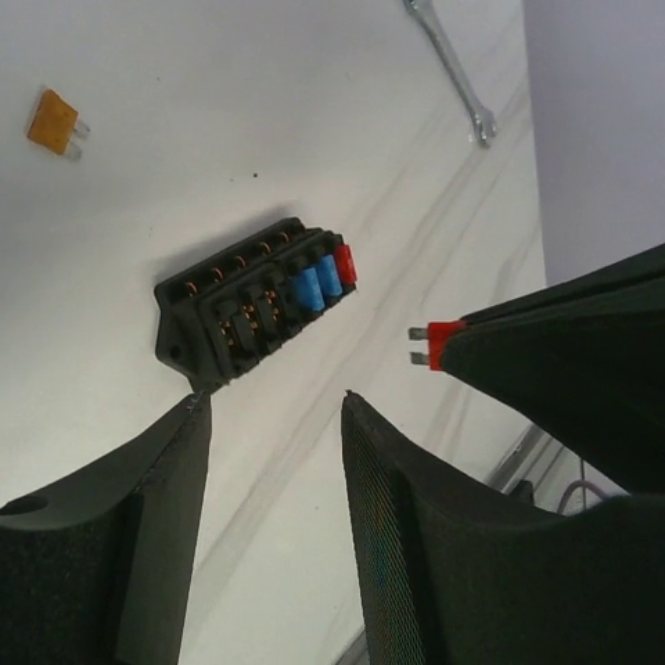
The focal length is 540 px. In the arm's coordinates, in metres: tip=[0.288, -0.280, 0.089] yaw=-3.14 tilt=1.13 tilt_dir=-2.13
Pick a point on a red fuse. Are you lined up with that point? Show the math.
Red fuse: pixel (341, 255)
Spot straight below the gripper: (96, 382)
Gap right in the image ~ 0.107 m
Gap up in the image ~ 0.055 m
Image right, in the arm's axes = (cos(yaw), sin(yaw)) = (cos(-3.14), sin(-3.14)) = (-1.000, -0.002)
Image up, in the arm's axes = (-sin(yaw), cos(yaw)) = (0.002, -1.000)
Move = gap right * image right + gap up * image up = 0.107 * (-1.000, -0.002) + 0.055 * (0.002, -1.000) = (-0.107, -0.055) m
Goal = tip + move = (0.288, -0.280) + (-0.107, -0.055) = (0.181, -0.335) m
Distance to move = sqrt((-0.107)**2 + (-0.055)**2) = 0.120 m
Lined up (within 0.02 m)? 0.120 >= 0.02, so no
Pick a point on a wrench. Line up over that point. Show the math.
Wrench: pixel (480, 110)
Spot straight below the gripper: (96, 382)
Gap right in the image ~ 0.353 m
Gap up in the image ~ 0.207 m
Image right, in the arm's axes = (cos(yaw), sin(yaw)) = (cos(-3.14), sin(-3.14)) = (-1.000, -0.002)
Image up, in the arm's axes = (-sin(yaw), cos(yaw)) = (0.002, -1.000)
Move = gap right * image right + gap up * image up = 0.353 * (-1.000, -0.002) + 0.207 * (0.002, -1.000) = (-0.353, -0.208) m
Goal = tip + move = (0.288, -0.280) + (-0.353, -0.208) = (-0.065, -0.488) m
Distance to move = sqrt((-0.353)**2 + (-0.208)**2) = 0.410 m
Lined up to begin with (within 0.02 m)? 0.410 >= 0.02, so no
